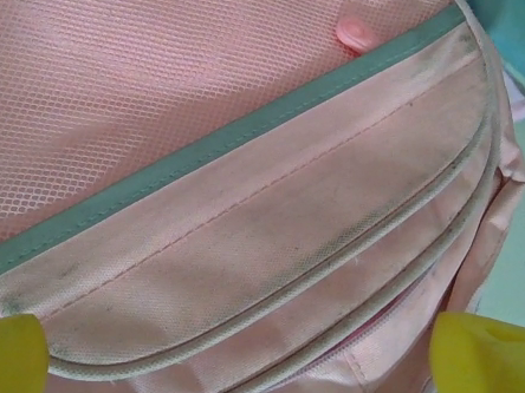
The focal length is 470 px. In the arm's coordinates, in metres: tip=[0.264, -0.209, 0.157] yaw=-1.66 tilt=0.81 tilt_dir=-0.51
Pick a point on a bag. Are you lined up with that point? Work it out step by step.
Bag: at (201, 136)
Going straight down, the gripper lands at: (160, 322)
Error right in the image ≈ 0.011 m
Error up in the image ≈ 0.063 m
Image right, in the arm's axes = (cos(yaw), sin(yaw)) = (cos(-1.66), sin(-1.66)) = (-0.089, -0.996)
Image up, in the arm's axes = (-sin(yaw), cos(yaw)) = (0.996, -0.089)
Move = error right × image right + error up × image up = 0.011 × (-0.089, -0.996) + 0.063 × (0.996, -0.089) = (0.062, -0.017) m
New position = tip + move = (0.264, -0.209) + (0.062, -0.017) = (0.326, -0.226) m
Distance to move = √(0.062² + (-0.017)²) = 0.064 m
Lined up (within 0.02 m)? 0.064 ≥ 0.02, so no
